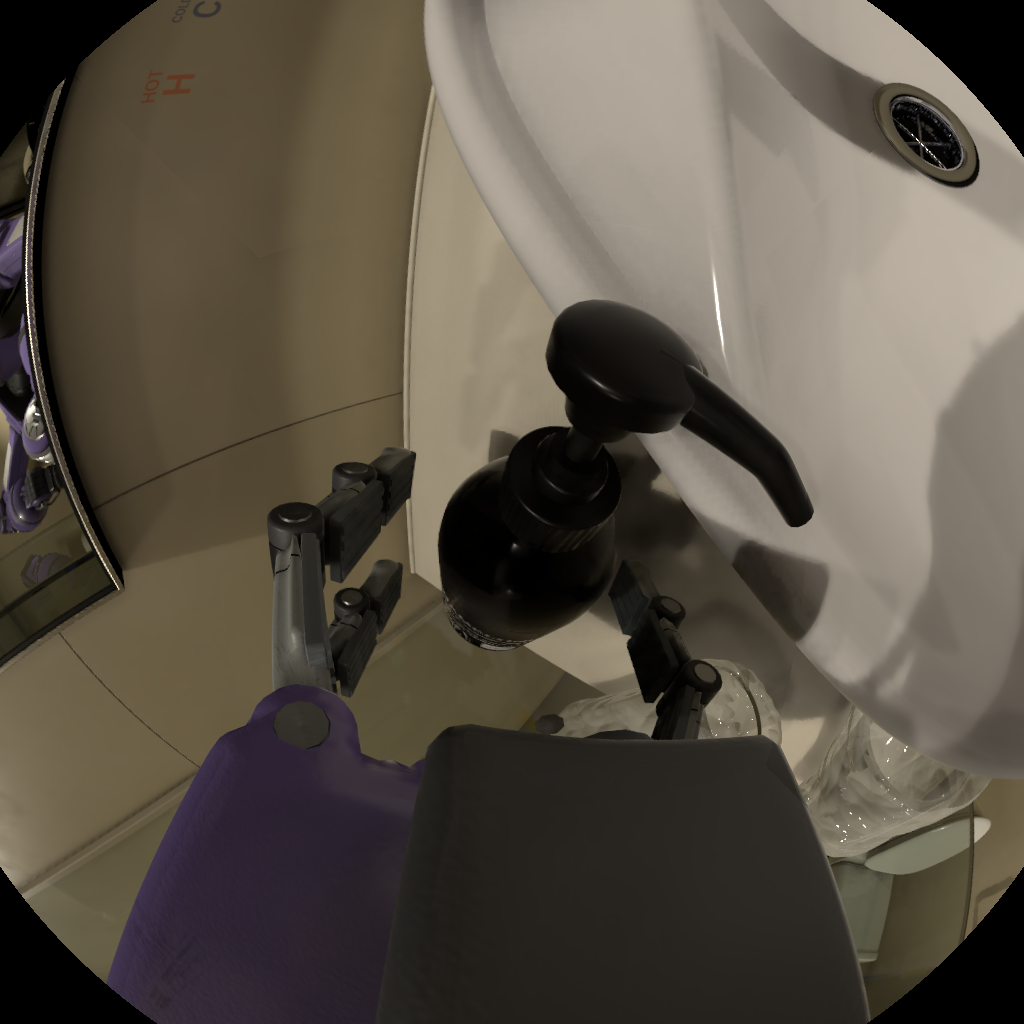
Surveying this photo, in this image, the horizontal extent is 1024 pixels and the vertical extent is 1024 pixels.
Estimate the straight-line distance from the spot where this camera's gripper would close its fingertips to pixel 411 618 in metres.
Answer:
0.242

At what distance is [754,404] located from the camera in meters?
0.068

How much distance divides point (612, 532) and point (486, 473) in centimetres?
4.5

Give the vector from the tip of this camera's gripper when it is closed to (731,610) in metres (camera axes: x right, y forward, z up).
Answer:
(0.110, 0.010, -0.025)

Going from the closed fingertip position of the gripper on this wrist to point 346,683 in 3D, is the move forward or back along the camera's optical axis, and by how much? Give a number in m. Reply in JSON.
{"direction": "back", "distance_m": 0.040}

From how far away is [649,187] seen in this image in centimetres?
5.8

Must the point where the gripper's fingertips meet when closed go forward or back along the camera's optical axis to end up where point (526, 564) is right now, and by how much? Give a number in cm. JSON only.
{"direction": "back", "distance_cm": 4.9}

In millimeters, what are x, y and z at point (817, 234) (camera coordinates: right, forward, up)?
(114, 78, 103)

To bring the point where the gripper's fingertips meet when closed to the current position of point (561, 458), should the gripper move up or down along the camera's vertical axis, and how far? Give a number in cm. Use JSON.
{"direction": "up", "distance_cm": 3.6}

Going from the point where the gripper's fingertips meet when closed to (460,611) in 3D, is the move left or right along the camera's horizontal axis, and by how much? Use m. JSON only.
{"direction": "left", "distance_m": 0.020}

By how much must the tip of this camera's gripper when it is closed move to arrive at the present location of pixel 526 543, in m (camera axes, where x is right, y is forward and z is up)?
(0.004, -0.054, 0.016)

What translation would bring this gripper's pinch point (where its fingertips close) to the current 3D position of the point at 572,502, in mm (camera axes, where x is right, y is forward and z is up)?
(14, -67, 27)

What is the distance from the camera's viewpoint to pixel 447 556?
11.8cm

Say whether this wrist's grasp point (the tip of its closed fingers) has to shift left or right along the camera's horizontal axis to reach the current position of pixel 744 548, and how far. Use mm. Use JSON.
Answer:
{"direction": "right", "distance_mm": 48}

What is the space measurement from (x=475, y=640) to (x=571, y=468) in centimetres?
12.9

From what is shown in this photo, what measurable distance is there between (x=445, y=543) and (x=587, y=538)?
0.047 meters

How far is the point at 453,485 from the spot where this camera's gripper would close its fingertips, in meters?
0.112

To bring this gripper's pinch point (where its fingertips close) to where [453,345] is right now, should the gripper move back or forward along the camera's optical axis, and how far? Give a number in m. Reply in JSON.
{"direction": "forward", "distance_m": 0.048}

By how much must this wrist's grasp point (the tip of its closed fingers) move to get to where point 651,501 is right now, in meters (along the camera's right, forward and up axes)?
(0.066, 0.016, 0.029)

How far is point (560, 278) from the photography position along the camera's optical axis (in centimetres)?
6.7
